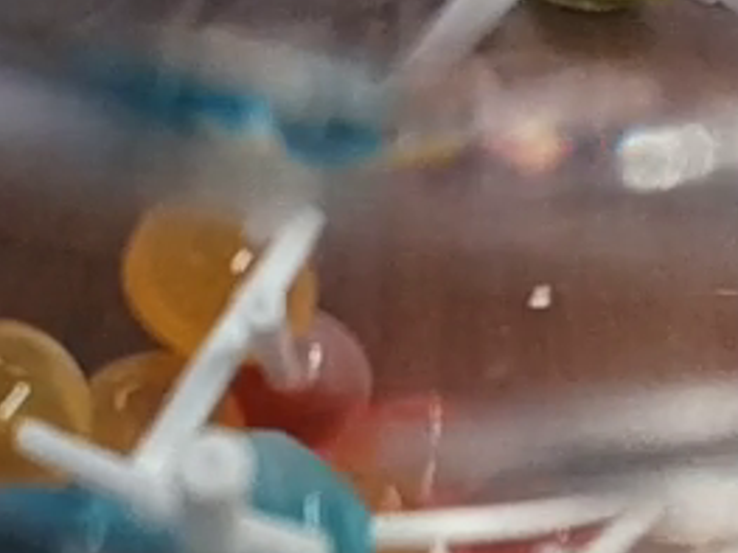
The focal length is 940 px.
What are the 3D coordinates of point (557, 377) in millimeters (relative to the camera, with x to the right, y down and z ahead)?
(39, 21, 192)

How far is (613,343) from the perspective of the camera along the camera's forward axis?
0.204 m

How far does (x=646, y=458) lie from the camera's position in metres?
0.175

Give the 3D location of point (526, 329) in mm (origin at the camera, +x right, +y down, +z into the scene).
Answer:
(34, 12, 204)

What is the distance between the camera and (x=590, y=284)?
22.0 cm

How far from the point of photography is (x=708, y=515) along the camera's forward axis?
16.5 cm

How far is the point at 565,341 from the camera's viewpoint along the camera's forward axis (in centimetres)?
20.2

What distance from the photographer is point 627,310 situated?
0.214 metres

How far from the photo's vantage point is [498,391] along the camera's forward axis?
18.6cm

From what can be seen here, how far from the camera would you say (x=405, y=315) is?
202mm

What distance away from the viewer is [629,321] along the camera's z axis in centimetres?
21.1
